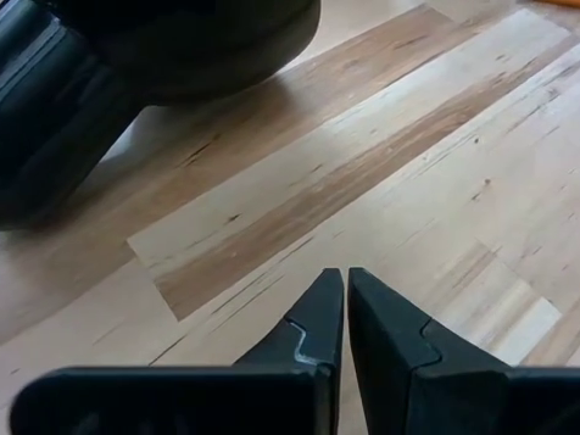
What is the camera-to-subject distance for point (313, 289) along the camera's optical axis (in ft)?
0.29

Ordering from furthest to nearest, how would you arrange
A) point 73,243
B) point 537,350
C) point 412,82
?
point 412,82 > point 73,243 > point 537,350

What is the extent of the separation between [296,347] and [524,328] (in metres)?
0.12

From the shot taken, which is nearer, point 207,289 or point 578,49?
point 207,289

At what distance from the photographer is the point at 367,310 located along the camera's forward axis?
3.08 inches

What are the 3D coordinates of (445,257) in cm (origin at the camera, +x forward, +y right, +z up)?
(15.6, 6.3, -1.6)

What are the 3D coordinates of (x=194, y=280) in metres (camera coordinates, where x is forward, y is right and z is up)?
(0.156, -0.037, -0.025)

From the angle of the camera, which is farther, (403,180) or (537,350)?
(403,180)

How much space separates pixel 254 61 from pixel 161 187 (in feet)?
0.23

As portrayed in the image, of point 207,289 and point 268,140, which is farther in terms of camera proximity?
point 268,140

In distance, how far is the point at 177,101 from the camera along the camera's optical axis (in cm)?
17.7

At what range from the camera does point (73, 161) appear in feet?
0.51

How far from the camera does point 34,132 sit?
14.5 cm

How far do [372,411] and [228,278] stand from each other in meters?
0.09

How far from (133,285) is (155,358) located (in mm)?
31

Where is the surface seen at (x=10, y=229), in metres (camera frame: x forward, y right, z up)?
(0.156, -0.106, -0.005)

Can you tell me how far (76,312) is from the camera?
5.92 inches

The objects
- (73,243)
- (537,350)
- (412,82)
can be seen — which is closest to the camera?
(537,350)

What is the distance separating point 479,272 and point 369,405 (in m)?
0.10

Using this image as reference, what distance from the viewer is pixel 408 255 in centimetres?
15.8

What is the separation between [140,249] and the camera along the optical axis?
0.537 ft

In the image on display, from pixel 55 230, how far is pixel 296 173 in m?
0.10

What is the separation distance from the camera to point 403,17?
0.802 ft
